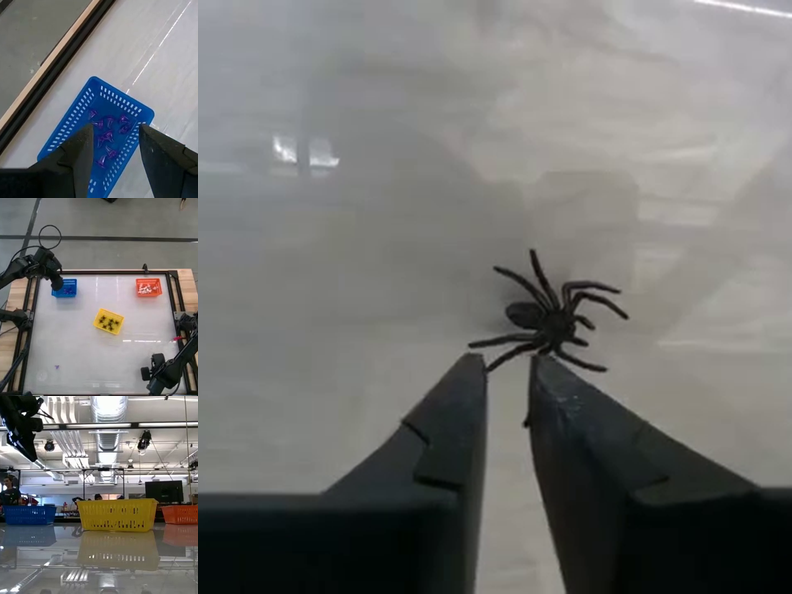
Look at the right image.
Quick one: depth of the spider at (545, 319)? No need to be exact.
5 in.
